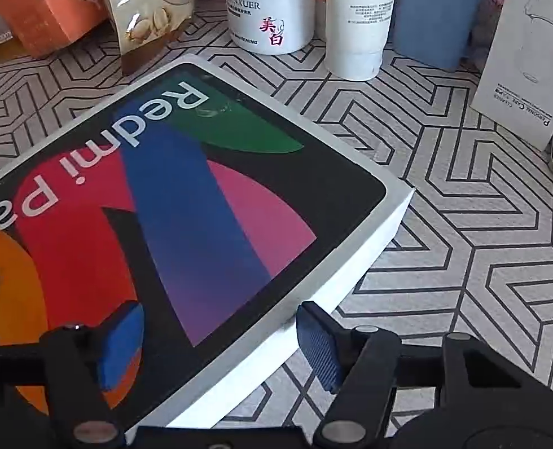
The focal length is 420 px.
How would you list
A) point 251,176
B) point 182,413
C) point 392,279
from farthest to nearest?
1. point 392,279
2. point 251,176
3. point 182,413

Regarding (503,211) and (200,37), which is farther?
(200,37)

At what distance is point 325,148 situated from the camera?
0.19 metres

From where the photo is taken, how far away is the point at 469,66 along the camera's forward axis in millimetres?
338

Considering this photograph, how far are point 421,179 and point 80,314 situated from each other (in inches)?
8.41

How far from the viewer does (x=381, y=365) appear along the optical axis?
0.263 feet

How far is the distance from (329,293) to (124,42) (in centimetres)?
24.9

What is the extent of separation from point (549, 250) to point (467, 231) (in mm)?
63

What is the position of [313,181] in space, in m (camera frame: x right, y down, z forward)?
(0.016, -0.018, 0.183)

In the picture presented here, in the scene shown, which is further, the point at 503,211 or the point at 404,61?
the point at 404,61

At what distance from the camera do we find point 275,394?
0.18 m

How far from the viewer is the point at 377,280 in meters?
0.22

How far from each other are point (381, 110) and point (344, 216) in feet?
0.51

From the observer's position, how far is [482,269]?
0.22 metres

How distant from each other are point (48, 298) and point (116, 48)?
0.918 feet

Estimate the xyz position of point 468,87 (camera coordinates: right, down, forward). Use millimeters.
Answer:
(168, -115, 322)

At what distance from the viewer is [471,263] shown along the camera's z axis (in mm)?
226

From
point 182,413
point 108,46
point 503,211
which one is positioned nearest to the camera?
point 182,413

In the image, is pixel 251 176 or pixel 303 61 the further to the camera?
pixel 303 61

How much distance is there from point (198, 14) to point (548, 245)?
0.37 metres

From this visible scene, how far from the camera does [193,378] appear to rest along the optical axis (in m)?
0.13

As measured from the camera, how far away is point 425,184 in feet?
0.85

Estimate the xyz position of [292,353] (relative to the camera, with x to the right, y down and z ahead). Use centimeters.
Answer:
(0.8, 6.0, 18.9)
